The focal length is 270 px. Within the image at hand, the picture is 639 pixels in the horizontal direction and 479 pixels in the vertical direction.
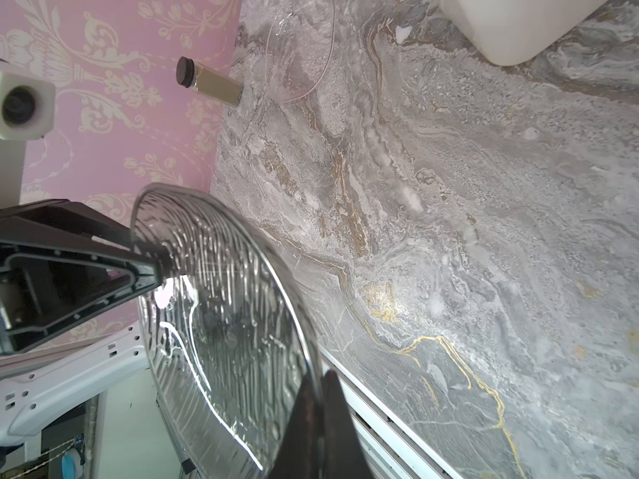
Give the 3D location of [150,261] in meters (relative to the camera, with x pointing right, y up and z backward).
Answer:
(-0.097, -0.012, -0.154)

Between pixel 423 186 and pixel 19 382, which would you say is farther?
pixel 19 382

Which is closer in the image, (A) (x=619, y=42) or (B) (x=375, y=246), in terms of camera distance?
(A) (x=619, y=42)

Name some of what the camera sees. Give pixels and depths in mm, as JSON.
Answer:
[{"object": "small dark-capped jar", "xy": [214, 85], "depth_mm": 478}]

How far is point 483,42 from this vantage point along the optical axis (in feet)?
0.810

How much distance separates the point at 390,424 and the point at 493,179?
0.284m

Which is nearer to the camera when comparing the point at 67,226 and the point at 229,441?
the point at 229,441

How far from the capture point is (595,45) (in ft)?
0.670

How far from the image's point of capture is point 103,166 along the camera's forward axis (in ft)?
1.713

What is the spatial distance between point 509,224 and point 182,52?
64.0cm

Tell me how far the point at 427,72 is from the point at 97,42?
0.543 metres

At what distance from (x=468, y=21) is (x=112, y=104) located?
1.913 feet

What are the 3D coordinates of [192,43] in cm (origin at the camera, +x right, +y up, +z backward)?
(-26.2, 37.9, -54.6)

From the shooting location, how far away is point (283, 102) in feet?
1.447

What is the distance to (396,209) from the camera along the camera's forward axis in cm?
31.6

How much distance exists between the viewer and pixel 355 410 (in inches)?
14.25

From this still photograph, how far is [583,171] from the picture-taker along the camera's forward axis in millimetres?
212

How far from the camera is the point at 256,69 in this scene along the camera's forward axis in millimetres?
486
